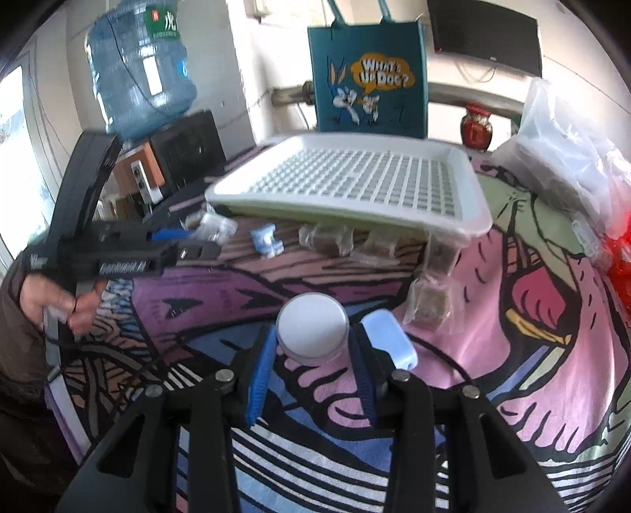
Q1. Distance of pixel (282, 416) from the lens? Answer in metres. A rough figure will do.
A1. 0.12 metres

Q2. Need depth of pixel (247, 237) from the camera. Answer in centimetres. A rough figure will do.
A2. 25 centimetres

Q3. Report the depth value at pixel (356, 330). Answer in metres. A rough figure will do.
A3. 0.11 metres

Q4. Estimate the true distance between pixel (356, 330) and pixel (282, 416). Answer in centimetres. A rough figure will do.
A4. 7 centimetres

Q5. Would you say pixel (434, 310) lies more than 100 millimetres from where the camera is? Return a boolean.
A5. true

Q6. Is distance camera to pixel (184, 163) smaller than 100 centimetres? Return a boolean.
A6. true

